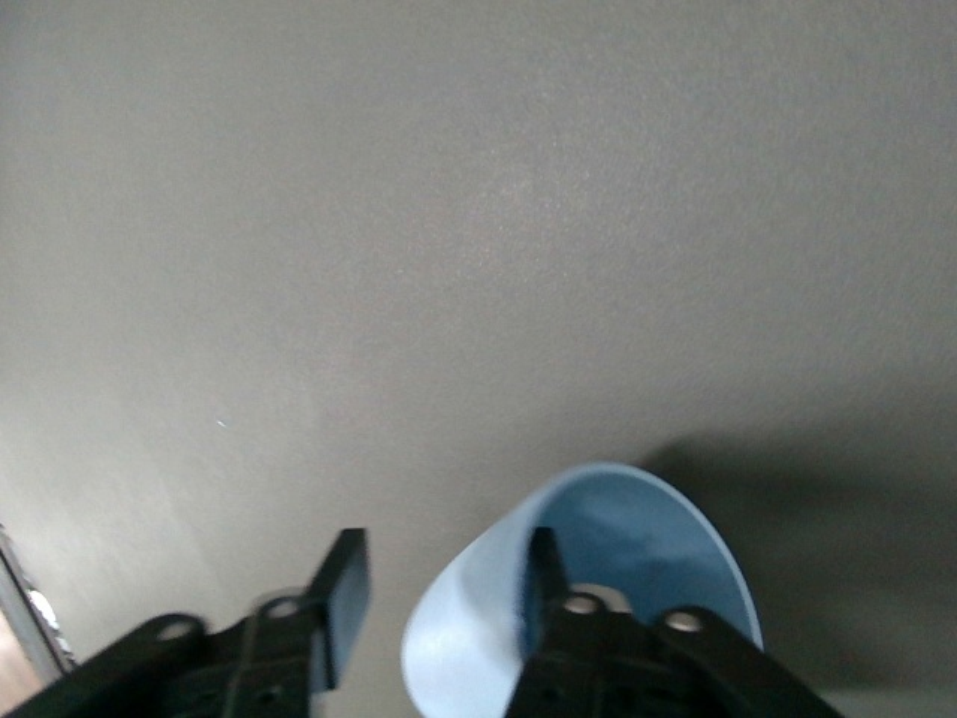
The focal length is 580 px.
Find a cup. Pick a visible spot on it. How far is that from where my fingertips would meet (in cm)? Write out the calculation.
Where the fingertips would meet: at (446, 584), depth: about 16.4 cm
Cup: at (643, 531), depth: about 17.7 cm
Forward = object depth - fingertip depth = 17.7 - 16.4 = 1.3 cm
Right of the fingertips: about 5.9 cm
Down from the fingertips: about -1.1 cm
Straight-line distance = sqrt(forward^2 + right^2 + down^2) = sqrt(1.3^2 + 5.9^2 + (-1.1)^2) = 6.1 cm
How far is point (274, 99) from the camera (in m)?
0.234
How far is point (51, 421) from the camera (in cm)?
58.9
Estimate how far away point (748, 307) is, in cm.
14.8
